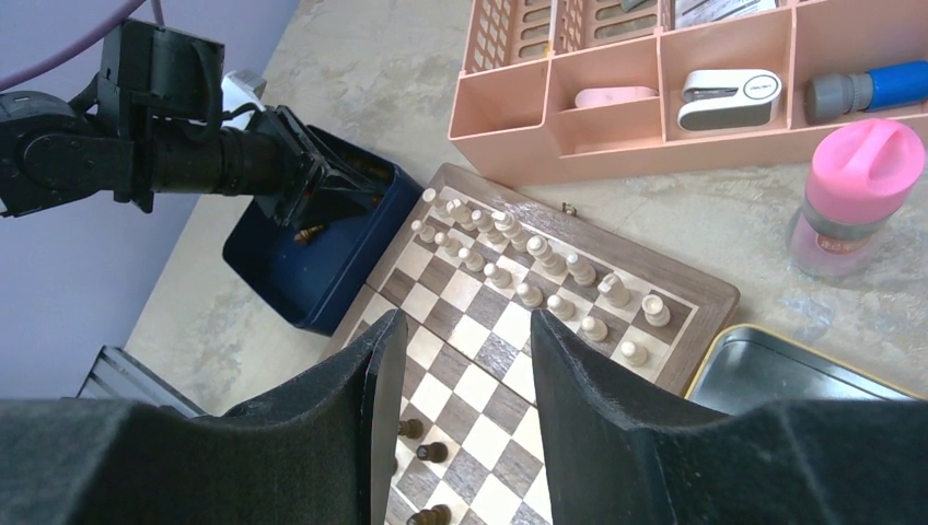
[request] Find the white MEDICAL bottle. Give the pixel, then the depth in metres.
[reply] I'd need a view that shows the white MEDICAL bottle, and this one doesn't.
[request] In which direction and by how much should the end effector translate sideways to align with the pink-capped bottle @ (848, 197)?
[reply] right 0.178 metres
